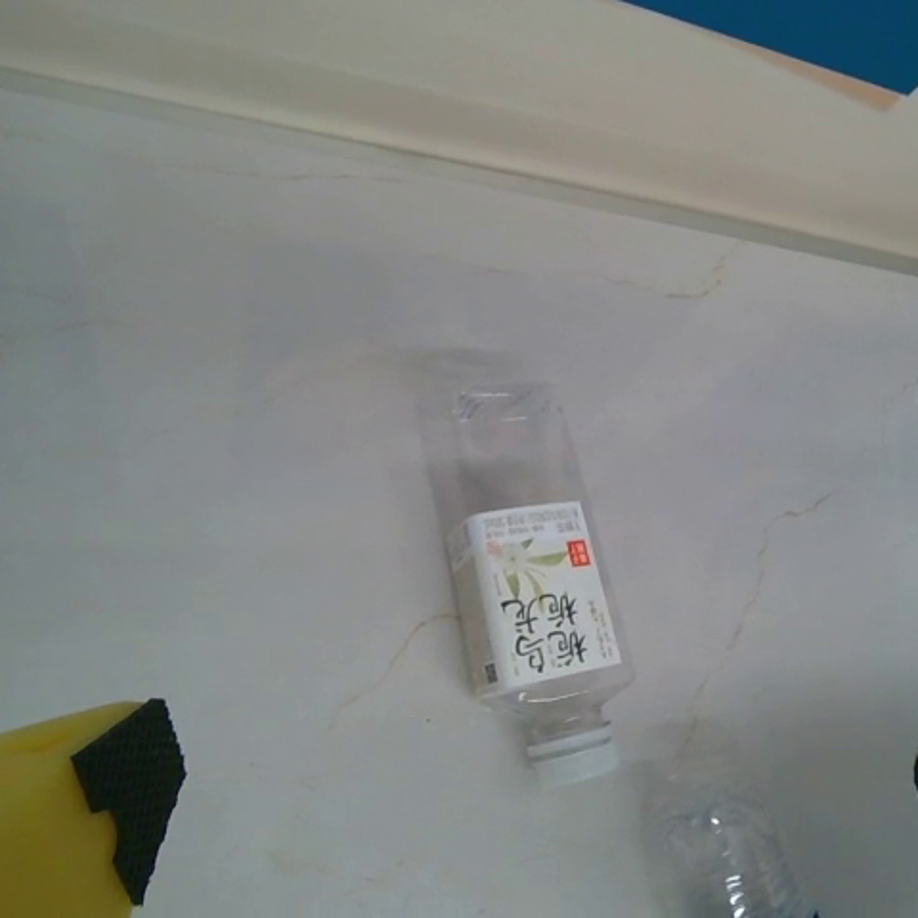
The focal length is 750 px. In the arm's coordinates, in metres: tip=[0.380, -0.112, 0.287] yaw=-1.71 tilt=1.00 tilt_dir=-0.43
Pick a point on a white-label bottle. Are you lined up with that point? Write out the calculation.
White-label bottle: pixel (530, 614)
Where the gripper would land, going straight down: (289, 819)
Offset right in the picture ≈ 0.088 m
Offset up in the picture ≈ 0.083 m
Picture right, in the arm's axes = (cos(yaw), sin(yaw)) = (cos(-1.71), sin(-1.71)) = (-0.139, -0.990)
Picture up, in the arm's axes = (-sin(yaw), cos(yaw)) = (0.990, -0.139)
Move = offset right × picture right + offset up × picture up = 0.088 × (-0.139, -0.990) + 0.083 × (0.990, -0.139) = (0.070, -0.099) m
Goal = tip + move = (0.380, -0.112) + (0.070, -0.099) = (0.450, -0.211) m
Length of the move = √(0.070² + (-0.099)²) = 0.121 m
Lined up (within 0.02 m)? 0.121 ≥ 0.02, so no
